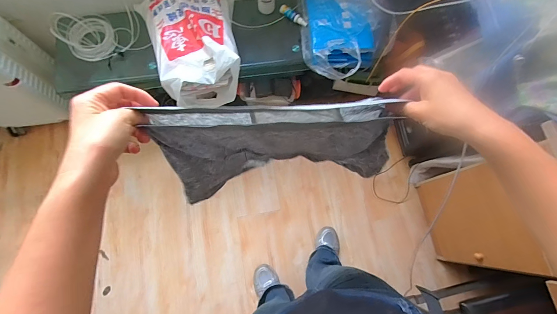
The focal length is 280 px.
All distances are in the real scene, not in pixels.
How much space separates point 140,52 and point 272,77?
486 millimetres

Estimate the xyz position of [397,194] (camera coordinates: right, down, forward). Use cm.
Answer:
(54.4, 17.0, 129.3)

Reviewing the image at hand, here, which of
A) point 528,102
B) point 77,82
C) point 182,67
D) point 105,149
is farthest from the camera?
point 77,82

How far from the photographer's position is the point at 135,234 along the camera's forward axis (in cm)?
122.8

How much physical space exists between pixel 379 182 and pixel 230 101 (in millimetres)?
768

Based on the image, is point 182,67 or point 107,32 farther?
point 107,32

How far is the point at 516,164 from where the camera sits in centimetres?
26.9

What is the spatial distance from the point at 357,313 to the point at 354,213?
3.132ft

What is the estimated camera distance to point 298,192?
1.28 meters

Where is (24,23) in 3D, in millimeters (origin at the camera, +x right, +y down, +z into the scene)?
(-964, -504, 1076)

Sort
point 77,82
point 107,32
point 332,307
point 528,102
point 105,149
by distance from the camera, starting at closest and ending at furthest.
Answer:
point 105,149
point 332,307
point 528,102
point 107,32
point 77,82

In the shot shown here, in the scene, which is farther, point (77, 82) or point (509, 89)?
point (77, 82)

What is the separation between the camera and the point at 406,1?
0.97m

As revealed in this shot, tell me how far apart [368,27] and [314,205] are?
73.9cm

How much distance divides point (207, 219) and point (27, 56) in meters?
0.89

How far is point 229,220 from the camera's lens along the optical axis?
1247mm

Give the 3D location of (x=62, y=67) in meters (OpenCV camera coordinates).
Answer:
(-0.862, -0.357, 1.133)

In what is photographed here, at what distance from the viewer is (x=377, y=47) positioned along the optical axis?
1007 millimetres

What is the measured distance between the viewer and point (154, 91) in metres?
1.16

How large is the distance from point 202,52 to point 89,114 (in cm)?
71.7

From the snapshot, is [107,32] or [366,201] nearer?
[107,32]

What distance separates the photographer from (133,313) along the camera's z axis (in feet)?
3.77

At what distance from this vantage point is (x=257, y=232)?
1.25m
